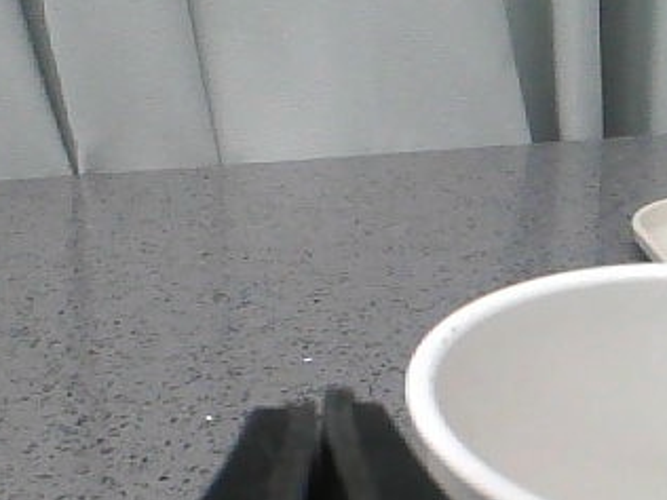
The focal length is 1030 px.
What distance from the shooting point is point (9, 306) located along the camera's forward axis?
42.8cm

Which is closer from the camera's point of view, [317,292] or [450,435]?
[450,435]

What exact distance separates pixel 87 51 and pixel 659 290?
452 millimetres

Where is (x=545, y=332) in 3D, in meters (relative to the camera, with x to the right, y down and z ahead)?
(0.039, 0.015, 0.193)

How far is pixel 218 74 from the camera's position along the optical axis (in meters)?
0.59

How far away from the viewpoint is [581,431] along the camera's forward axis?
0.20m

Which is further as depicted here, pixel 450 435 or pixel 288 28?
pixel 288 28

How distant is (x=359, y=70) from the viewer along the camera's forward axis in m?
0.59

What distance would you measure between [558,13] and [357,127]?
12.8 centimetres

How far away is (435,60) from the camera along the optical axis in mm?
587

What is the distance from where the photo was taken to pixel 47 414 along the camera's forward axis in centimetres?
33.8

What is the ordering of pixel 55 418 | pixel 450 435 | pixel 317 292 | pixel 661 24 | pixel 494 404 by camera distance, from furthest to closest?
pixel 661 24 > pixel 317 292 > pixel 55 418 > pixel 494 404 > pixel 450 435

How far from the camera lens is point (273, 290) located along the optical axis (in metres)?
0.42

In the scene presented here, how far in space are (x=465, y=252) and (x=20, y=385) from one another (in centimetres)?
19.4

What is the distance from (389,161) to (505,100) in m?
0.08

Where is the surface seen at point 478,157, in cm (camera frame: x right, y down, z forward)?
(8.2, -5.3, 58.7)

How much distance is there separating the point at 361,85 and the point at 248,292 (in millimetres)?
210

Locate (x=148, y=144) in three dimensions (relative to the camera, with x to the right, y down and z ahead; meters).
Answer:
(-0.109, -0.062, 0.605)

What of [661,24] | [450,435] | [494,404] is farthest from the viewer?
[661,24]

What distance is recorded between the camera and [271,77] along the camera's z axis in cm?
59.3

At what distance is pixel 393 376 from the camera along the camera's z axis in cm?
34.5
